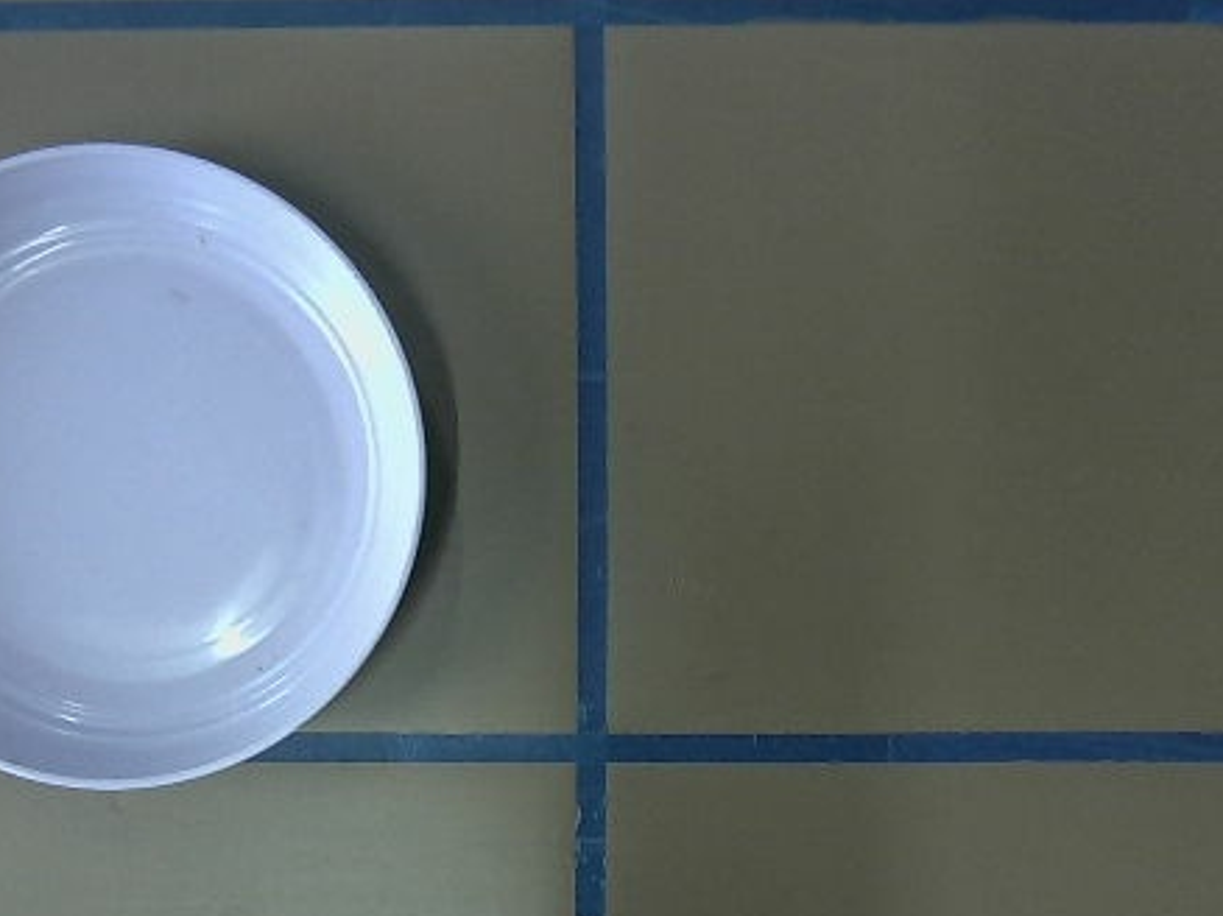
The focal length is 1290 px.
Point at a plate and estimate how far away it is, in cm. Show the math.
Location: (110, 425)
Endpoints: (106, 146), (106, 786)
Span in pixels = 786 - 146 = 640 px
True span ≈ 19.5 cm
Distance = focal length * true span / span in pixels = 1290 * 19.5 / 640 = 39.3 cm
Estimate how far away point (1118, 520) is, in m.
0.416
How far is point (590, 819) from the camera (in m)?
0.423
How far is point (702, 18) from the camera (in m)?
0.411
